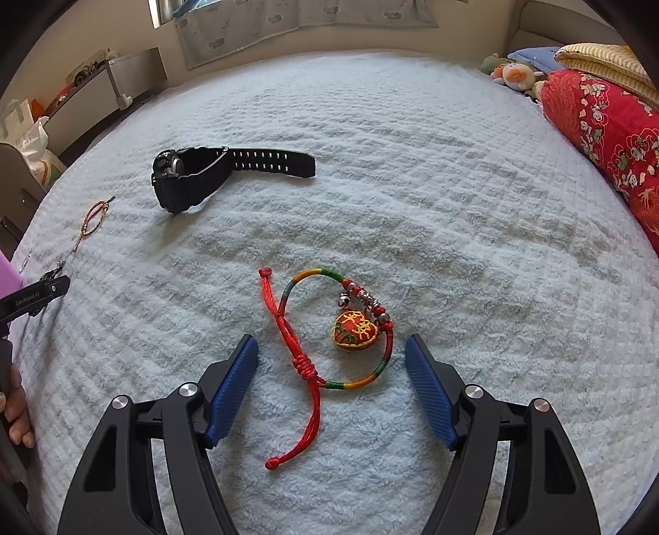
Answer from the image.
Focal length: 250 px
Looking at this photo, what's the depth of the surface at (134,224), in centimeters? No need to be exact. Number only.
18
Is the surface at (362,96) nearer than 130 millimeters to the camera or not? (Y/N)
N
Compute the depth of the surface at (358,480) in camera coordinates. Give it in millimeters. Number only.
78
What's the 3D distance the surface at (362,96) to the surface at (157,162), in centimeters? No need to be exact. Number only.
31
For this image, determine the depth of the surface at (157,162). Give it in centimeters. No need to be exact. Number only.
15
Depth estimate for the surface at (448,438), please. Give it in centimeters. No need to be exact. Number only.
6
